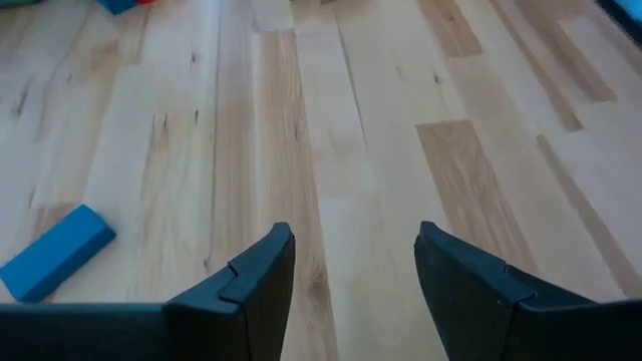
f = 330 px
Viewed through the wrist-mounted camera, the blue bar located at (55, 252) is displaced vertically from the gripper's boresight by 2.2 inches down.
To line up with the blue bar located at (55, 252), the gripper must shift left.
